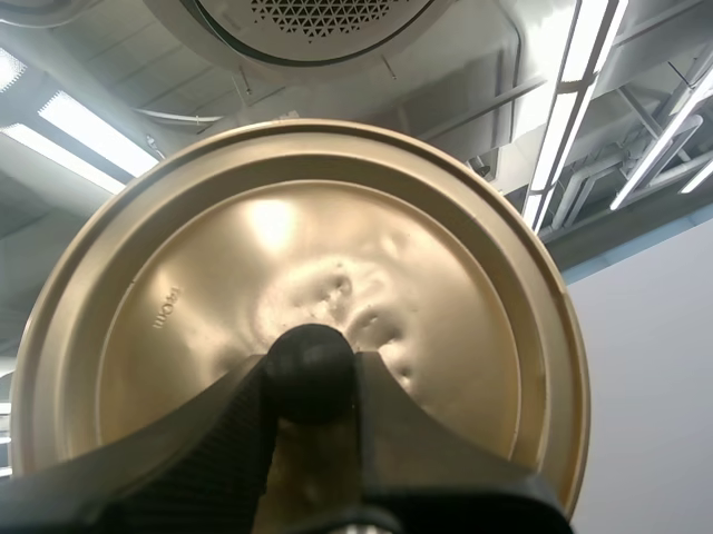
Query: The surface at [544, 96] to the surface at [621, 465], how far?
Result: 2.20 m
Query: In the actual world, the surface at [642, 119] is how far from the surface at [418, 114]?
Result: 2.57 m
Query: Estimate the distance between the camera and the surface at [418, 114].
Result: 2.13 m
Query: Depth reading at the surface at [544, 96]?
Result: 2.27 m
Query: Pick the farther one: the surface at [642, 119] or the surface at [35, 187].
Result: the surface at [642, 119]
